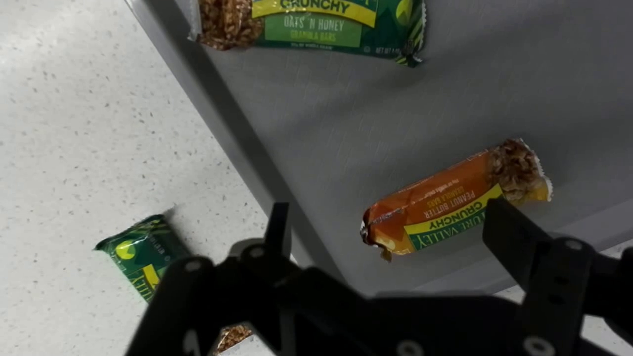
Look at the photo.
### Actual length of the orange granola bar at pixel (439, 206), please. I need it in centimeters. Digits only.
12

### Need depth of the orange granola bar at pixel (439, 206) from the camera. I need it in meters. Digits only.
0.24

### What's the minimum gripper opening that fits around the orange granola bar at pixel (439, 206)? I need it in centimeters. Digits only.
4

